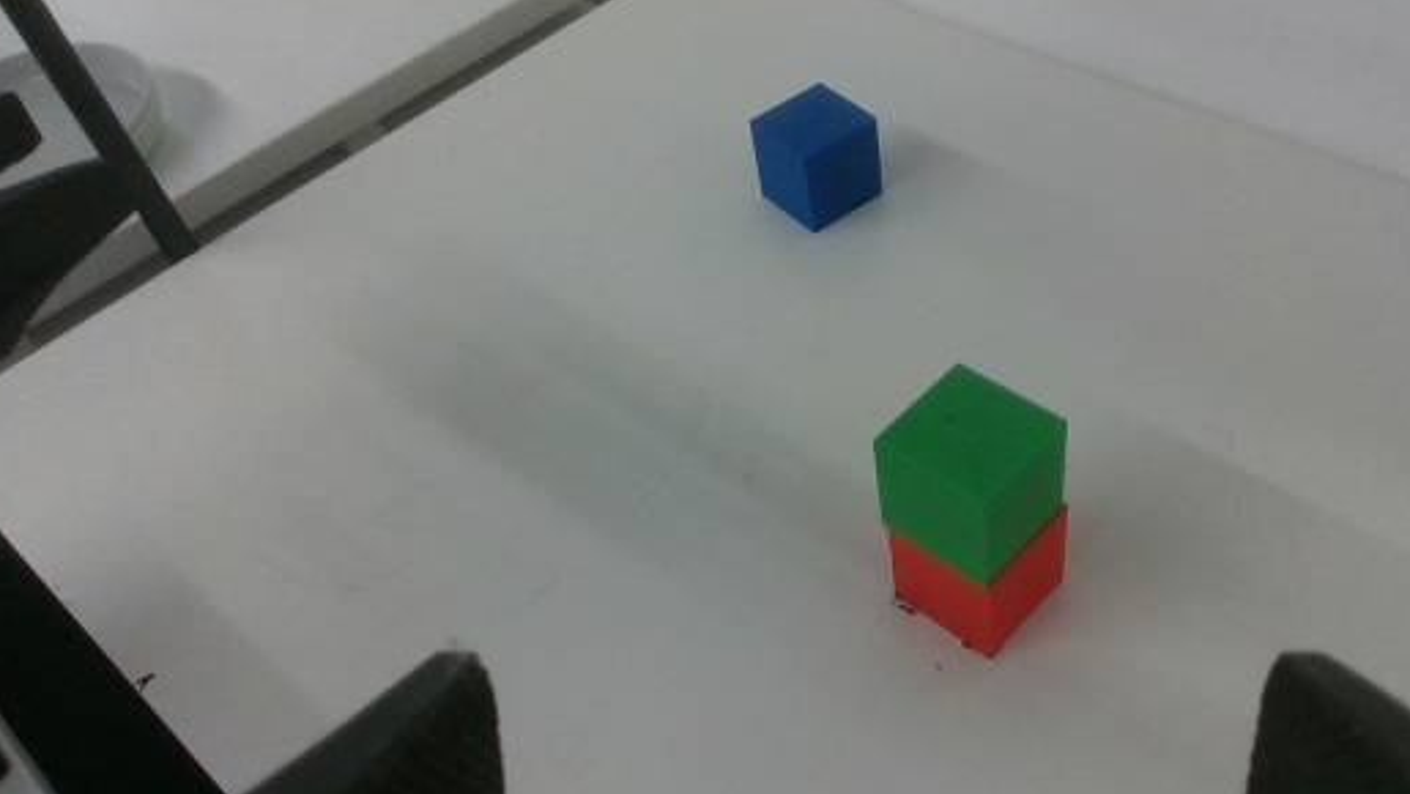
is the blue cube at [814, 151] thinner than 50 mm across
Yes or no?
no
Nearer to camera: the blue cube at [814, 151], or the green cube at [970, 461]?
the green cube
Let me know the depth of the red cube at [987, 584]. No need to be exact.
455 mm
